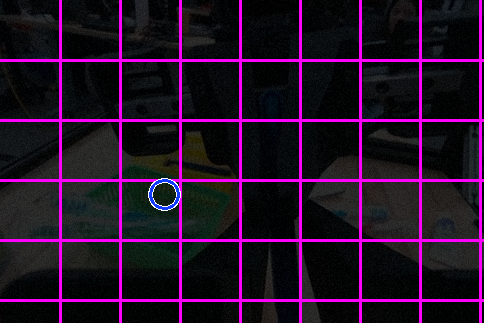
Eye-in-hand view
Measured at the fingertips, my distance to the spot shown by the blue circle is 31.4 cm.
